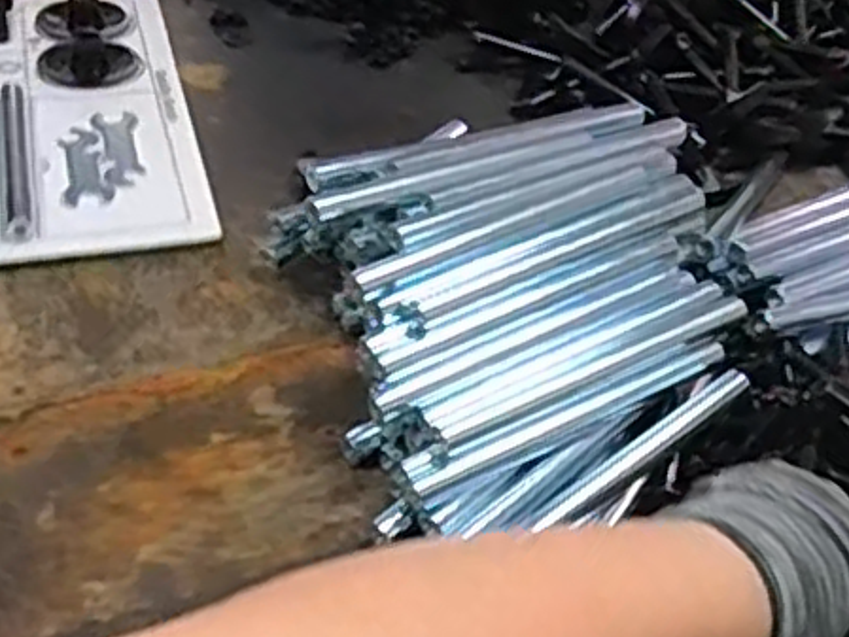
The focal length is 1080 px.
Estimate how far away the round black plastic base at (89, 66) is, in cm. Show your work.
Opposite edges: (36, 63), (142, 63)
Real size ≈ 7.9 cm
Size in the image = 142 - 36 = 106 px
Depth = focal length × real size / size in the image = 1080 × 7.9 / 106 = 80.5 cm
